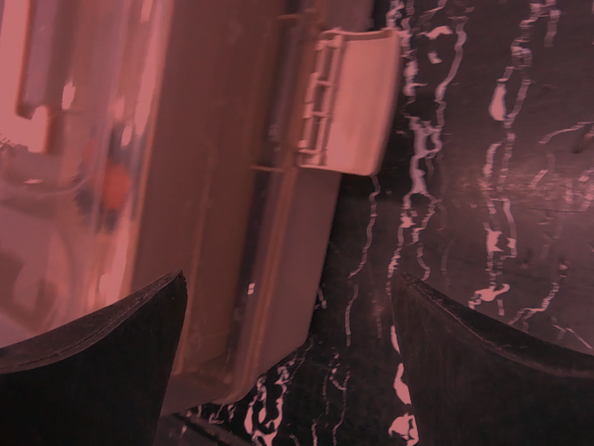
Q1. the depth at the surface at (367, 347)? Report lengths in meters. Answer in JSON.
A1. {"answer_m": 0.342}

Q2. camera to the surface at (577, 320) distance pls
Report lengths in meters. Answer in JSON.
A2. {"answer_m": 0.267}

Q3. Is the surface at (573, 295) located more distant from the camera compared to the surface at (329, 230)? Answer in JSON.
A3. {"answer": false}

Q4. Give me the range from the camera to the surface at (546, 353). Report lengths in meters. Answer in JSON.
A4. {"answer_m": 0.075}

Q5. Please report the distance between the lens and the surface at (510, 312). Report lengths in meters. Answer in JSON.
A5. {"answer_m": 0.288}

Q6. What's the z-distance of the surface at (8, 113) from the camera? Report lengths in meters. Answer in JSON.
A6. {"answer_m": 0.250}

